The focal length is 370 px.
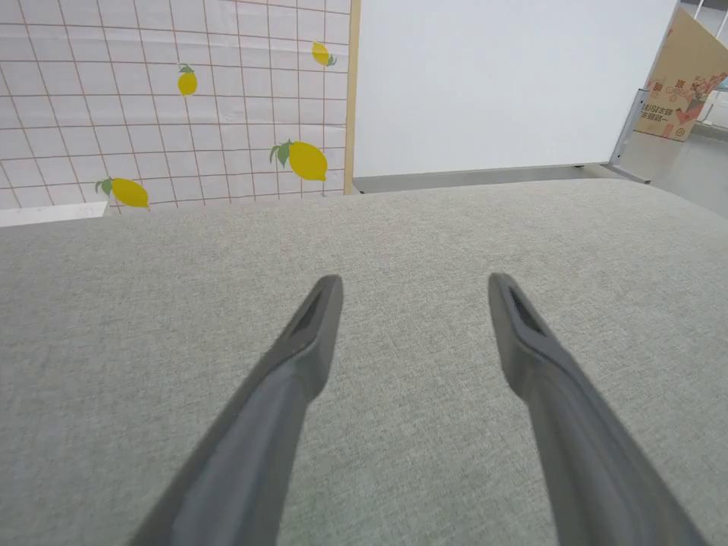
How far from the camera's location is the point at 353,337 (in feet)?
0.60

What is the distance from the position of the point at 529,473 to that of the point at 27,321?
0.23 m

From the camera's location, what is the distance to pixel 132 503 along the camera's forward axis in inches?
4.76

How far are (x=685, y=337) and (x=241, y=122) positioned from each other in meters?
0.75

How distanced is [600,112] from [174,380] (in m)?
1.58

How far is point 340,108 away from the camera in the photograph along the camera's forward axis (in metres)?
0.77

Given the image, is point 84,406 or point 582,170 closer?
point 84,406

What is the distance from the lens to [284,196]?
840 mm

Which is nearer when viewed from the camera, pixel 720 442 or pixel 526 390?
pixel 526 390

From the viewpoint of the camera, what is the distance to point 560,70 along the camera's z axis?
3.561 feet

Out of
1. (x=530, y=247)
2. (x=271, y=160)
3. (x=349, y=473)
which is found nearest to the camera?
(x=349, y=473)

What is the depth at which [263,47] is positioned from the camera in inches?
25.90

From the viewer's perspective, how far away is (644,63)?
3.875ft

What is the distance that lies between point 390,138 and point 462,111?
0.794ft

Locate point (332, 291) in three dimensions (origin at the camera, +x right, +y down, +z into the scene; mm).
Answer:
(-8, 5, 100)

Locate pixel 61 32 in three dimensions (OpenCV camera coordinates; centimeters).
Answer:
(-45.3, -35.9, 55.7)

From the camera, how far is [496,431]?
14.7 cm

